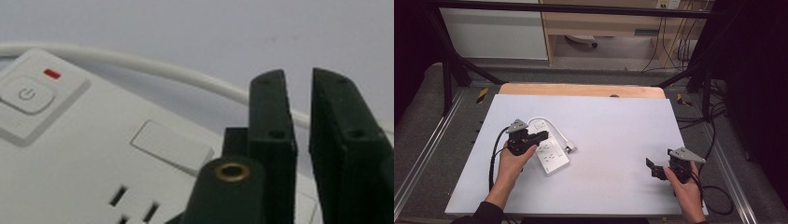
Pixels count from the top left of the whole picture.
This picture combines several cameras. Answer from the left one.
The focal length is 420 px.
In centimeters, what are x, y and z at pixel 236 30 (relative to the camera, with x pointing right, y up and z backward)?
(2.5, 5.0, -25.4)

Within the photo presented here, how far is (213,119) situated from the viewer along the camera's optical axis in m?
0.208

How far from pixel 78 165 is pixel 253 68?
11.5 centimetres

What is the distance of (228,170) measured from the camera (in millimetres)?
72

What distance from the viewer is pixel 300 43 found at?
0.253 m

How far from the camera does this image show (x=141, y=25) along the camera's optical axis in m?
0.243

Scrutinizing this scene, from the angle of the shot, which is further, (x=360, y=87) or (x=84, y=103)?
(x=360, y=87)

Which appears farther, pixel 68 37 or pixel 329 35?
pixel 329 35

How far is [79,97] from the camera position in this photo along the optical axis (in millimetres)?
176

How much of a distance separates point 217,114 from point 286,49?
7.0 cm

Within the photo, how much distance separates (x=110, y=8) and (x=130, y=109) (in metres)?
0.098

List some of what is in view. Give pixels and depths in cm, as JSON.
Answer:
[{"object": "strip", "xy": [41, 168], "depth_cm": 15.4}]

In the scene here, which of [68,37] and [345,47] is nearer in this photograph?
[68,37]

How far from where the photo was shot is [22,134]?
6.23 inches

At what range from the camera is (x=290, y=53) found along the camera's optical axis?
0.810 ft

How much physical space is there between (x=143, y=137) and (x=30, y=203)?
4.3 cm

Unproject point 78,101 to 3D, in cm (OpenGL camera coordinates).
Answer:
(-4.6, 0.5, -17.4)

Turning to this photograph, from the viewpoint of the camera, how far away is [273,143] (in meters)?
0.075
